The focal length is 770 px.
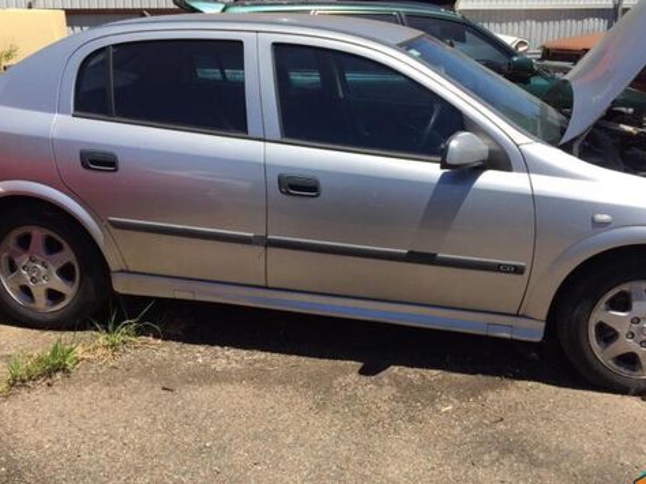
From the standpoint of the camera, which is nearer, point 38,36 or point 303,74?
point 303,74

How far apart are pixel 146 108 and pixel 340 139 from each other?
0.99m

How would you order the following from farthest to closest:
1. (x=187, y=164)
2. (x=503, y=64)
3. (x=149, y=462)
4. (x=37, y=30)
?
(x=37, y=30), (x=503, y=64), (x=187, y=164), (x=149, y=462)

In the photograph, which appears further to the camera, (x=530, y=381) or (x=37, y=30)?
(x=37, y=30)

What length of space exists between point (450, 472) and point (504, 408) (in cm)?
55

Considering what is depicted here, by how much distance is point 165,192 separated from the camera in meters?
3.66

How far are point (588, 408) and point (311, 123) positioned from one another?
1766mm

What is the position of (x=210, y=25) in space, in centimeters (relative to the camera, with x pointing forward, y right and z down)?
(379, -56, -107)

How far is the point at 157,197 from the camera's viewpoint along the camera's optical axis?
3675 mm

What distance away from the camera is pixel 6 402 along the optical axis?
11.3ft

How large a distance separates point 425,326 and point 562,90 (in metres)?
1.80

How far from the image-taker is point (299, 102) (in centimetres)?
361

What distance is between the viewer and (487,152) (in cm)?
330

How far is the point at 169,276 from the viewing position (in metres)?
3.86

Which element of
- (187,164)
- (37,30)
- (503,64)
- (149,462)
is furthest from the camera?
(37,30)

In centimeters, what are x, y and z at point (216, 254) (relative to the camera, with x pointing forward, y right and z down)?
(371, -51, 6)

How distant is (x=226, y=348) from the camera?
3.94m

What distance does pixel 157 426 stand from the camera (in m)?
3.27

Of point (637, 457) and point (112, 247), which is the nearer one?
point (637, 457)

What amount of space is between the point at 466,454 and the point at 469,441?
0.31ft

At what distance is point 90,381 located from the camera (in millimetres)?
3630

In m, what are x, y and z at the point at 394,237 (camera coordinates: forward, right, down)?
(3.44, 0.32, -0.02)

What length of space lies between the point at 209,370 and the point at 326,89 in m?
1.45
